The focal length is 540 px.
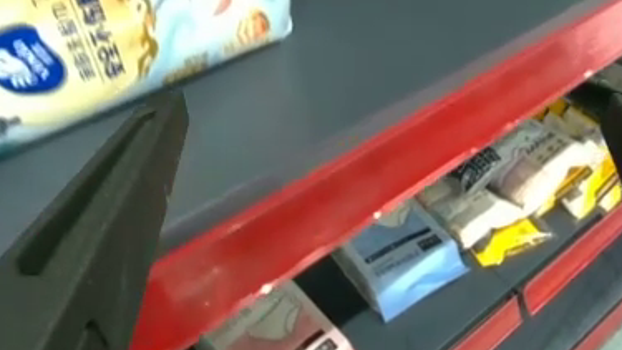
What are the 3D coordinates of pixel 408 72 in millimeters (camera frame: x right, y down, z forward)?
(52, -55, 284)

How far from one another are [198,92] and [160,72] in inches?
0.85

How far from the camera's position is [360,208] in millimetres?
268

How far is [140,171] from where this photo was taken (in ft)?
0.355

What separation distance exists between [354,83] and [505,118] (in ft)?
0.304

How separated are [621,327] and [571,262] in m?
0.515

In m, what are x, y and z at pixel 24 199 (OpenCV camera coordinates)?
(-0.124, 0.010, 0.248)

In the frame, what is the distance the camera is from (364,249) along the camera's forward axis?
25.39 inches

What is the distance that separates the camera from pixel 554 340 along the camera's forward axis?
0.962 m

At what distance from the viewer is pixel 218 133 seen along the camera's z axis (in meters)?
0.263

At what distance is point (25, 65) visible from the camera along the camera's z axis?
0.768 ft

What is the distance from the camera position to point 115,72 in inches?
10.25

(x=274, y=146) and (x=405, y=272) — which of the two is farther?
(x=405, y=272)

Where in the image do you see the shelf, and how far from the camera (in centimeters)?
[375, 42], 30.5 centimeters

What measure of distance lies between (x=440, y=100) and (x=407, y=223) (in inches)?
15.94

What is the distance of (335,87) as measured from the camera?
280 mm

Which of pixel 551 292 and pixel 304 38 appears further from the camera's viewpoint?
pixel 551 292
